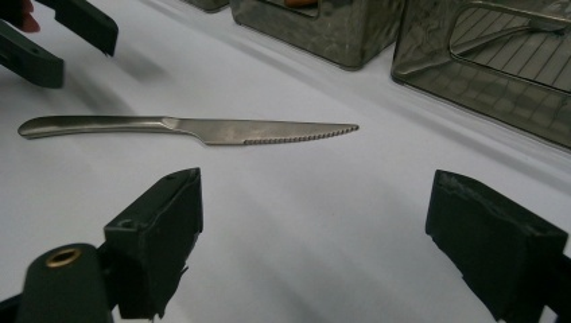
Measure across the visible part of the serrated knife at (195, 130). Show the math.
Actual span ≈ 21.9 cm
Endpoints: (22, 126), (337, 135)
Span in pixels = √((337 - 22)² + (135 - 126)²) = 315 px
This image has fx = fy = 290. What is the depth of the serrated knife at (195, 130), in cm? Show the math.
Depth = focal length × actual span / span in pixels = 290 × 21.9 / 315 = 20.2 cm
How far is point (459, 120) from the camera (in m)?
0.180
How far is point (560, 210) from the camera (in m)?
0.137
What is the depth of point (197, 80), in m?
0.231
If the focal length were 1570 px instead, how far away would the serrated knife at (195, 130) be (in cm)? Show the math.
Depth = focal length × actual span / span in pixels = 1570 × 21.9 / 315 = 109.2 cm
